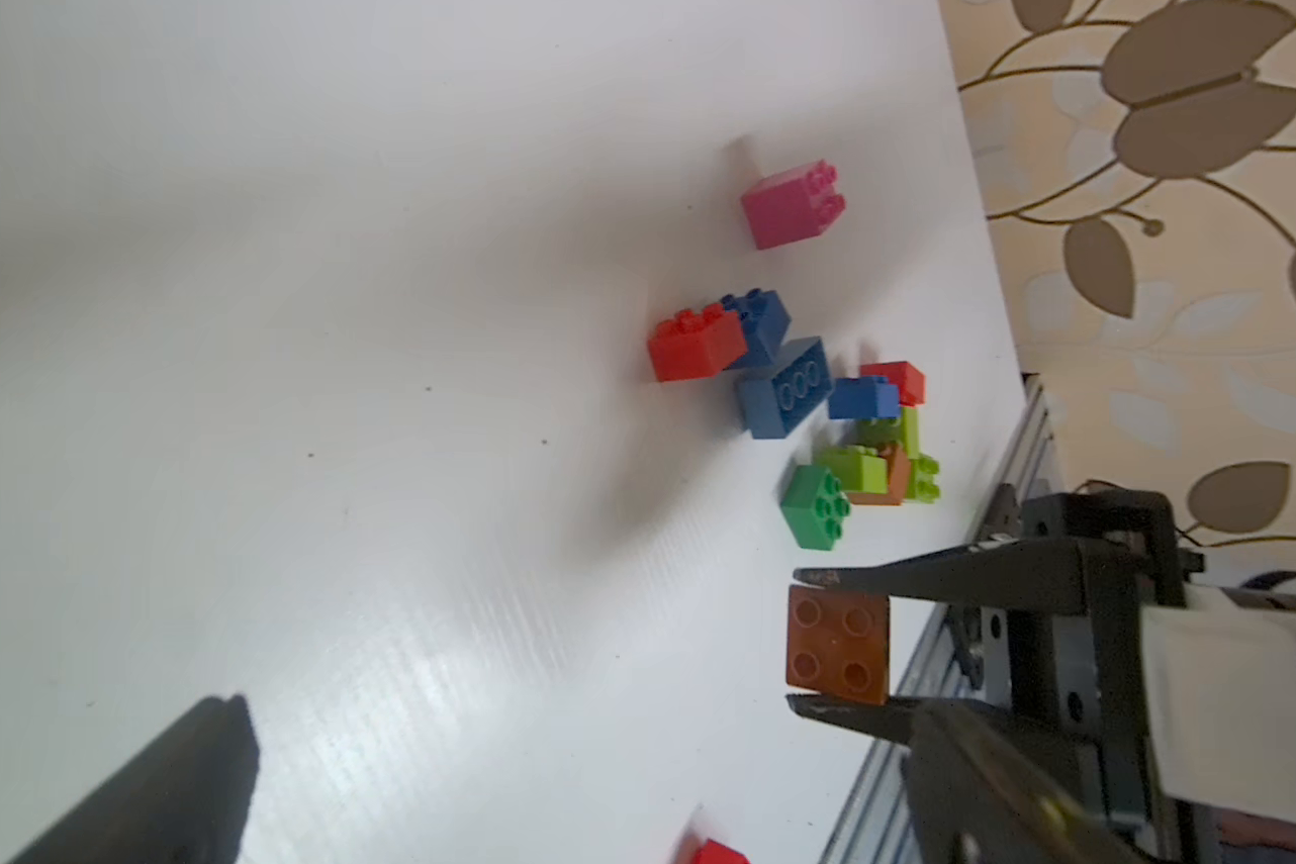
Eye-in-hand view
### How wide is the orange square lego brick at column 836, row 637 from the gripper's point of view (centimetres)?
3.3 centimetres

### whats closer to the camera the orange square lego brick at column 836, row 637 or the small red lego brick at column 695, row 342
the orange square lego brick

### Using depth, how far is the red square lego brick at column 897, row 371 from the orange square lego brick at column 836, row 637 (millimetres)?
255 millimetres

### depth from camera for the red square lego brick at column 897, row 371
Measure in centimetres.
44.2 centimetres

